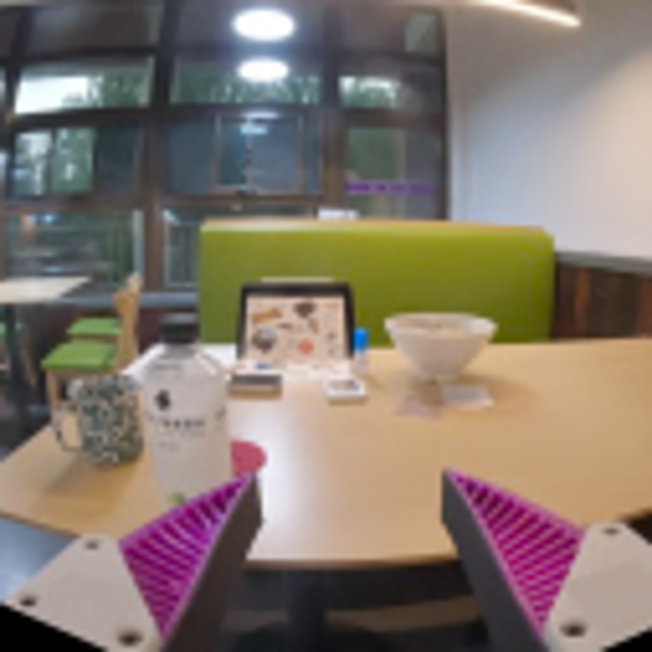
Of the pair the white bottle at [182, 418] and the wooden table at [551, 433], the one farther out is the wooden table.
The photo places the white bowl at [438, 351] at a depth of 75 centimeters.
Along the optical axis, the point at [12, 238] is offset behind the point at [423, 367] by 227 centimeters.
The camera's distance to the point at [582, 423] comes out to 57 centimeters.
From the wooden table at [551, 433] to the white bowl at [438, 351] it is 26 centimeters.
From the viewpoint, the point at [238, 136] is farther than the point at [382, 469] by approximately 282 centimeters.
